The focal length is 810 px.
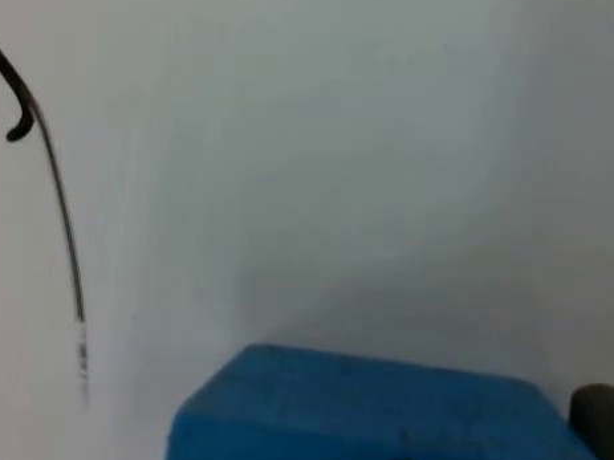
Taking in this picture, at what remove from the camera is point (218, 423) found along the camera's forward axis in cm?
9.8

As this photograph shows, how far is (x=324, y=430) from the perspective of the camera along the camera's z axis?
0.319 feet

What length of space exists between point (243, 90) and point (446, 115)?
0.119 ft

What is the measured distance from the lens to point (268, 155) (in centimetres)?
14.4

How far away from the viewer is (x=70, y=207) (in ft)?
0.487

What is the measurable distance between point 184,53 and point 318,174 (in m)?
0.033

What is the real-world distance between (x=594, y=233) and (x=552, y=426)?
0.138ft

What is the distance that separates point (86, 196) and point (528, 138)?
7.9 cm

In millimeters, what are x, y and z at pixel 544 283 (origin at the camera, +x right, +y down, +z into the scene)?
(41, 9, 139)

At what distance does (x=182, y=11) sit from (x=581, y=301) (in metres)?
0.087

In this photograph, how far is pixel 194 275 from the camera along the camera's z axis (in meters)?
0.146

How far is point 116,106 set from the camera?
0.483 ft

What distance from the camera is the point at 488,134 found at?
0.459ft

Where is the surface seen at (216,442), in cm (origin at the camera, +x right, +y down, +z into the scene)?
(-1.1, 2.6, 9.8)

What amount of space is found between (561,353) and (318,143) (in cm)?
5.5

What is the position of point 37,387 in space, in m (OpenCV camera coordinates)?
(-0.049, 0.029, 0.149)

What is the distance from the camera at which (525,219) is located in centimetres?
13.9

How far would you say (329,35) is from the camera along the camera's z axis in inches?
5.63
